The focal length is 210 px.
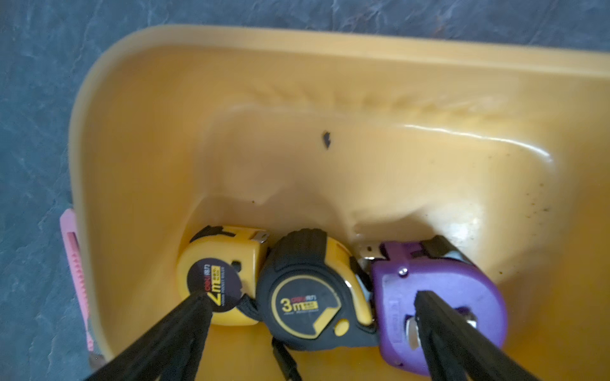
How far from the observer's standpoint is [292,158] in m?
0.135

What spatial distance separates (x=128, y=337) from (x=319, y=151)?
0.472ft

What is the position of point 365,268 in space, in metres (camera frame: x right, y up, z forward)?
(0.034, -0.043, 0.120)

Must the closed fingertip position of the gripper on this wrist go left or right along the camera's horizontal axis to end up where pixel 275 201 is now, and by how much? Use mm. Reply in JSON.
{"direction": "left", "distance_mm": 21}

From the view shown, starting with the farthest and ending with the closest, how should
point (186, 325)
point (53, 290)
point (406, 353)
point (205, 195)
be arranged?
1. point (53, 290)
2. point (205, 195)
3. point (406, 353)
4. point (186, 325)

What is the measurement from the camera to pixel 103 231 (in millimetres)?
99

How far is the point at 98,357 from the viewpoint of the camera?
0.191 meters

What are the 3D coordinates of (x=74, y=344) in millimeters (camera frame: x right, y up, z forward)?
(-215, -138, 197)

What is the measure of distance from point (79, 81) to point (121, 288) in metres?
0.135

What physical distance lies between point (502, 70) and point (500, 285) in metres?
0.127

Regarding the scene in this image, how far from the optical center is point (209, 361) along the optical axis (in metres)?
0.127

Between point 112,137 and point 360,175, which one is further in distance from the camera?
point 360,175

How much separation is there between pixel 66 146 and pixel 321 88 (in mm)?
191

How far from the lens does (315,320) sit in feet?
0.380

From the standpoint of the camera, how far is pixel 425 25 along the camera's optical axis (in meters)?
0.112

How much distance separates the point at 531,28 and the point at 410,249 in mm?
121

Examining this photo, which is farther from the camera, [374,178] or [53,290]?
[53,290]

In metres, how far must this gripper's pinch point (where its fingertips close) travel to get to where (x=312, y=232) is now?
0.043

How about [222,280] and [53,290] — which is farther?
[53,290]

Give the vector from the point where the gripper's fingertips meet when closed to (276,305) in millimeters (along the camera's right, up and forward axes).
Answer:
(-17, -12, 23)

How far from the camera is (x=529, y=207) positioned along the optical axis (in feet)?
0.402

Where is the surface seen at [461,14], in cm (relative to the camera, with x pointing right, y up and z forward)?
(8.0, 8.3, 10.9)

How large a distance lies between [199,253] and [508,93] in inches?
6.57

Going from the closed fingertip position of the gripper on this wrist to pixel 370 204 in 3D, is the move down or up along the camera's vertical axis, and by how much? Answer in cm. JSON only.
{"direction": "up", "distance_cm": 3.9}

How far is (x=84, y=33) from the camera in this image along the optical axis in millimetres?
137

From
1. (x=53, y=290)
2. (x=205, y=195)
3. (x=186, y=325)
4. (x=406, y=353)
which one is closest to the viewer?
(x=186, y=325)

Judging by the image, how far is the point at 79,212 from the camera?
91 mm
